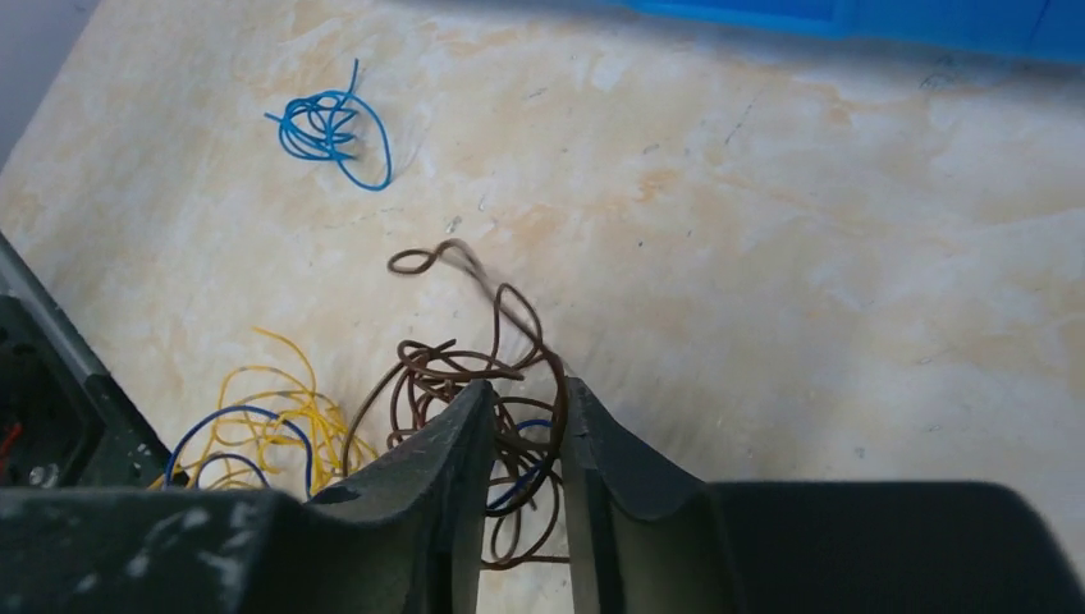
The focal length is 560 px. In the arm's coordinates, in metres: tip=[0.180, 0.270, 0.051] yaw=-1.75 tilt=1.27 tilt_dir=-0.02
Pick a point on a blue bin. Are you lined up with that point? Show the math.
Blue bin: at (1022, 28)
Where the gripper would land, going straight down: (585, 412)
Gap right in the image ≈ 0.125 m
Gap up in the image ≈ 0.071 m
Image right, in the arm's axes = (cos(yaw), sin(yaw)) = (cos(-1.75), sin(-1.75)) = (-0.178, -0.984)
Image up, in the arm's axes = (-sin(yaw), cos(yaw)) = (0.984, -0.178)
Move = gap right × image right + gap up × image up = 0.125 × (-0.178, -0.984) + 0.071 × (0.984, -0.178) = (0.048, -0.136) m
New position = tip + move = (0.180, 0.270) + (0.048, -0.136) = (0.228, 0.134) m
Distance to move = √(0.048² + (-0.136)²) = 0.144 m
Lined up (within 0.02 m)? 0.144 ≥ 0.02, so no
